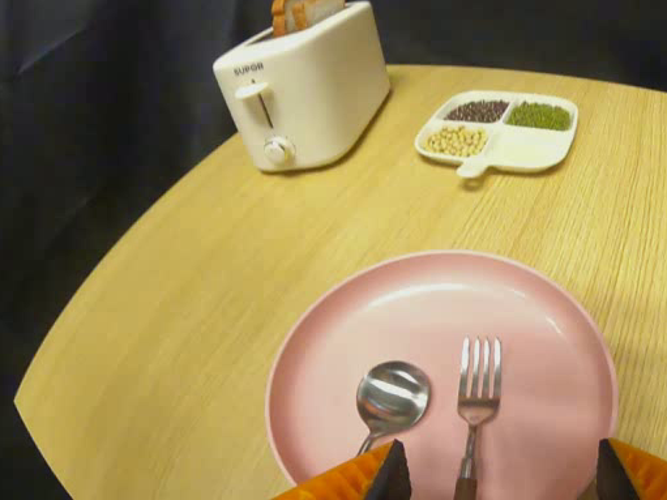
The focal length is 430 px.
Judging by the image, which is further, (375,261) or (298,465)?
(375,261)

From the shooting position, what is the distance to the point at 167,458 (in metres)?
0.288

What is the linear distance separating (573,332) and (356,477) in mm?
175

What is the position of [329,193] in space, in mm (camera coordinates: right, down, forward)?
(-6, -65, 438)

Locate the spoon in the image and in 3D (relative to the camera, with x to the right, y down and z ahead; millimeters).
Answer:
[387, 401], at (27, 102, 238)

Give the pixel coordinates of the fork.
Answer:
(465, 482)

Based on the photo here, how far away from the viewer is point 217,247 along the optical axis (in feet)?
1.440

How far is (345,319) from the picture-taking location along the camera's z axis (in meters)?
0.296

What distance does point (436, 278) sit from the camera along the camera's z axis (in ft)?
0.958

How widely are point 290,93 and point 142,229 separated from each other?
0.286m

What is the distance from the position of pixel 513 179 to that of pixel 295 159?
22.9cm

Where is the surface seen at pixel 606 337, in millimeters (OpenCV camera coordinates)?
(170, 65, 227)

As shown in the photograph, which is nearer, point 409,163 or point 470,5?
point 409,163

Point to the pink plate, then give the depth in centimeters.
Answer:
(494, 312), 26.2 centimeters

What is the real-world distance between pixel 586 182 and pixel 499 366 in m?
0.227

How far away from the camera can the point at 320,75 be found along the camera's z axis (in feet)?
1.260

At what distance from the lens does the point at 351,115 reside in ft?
1.473

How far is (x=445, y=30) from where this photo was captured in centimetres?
67.5

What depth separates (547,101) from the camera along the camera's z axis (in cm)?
43.3
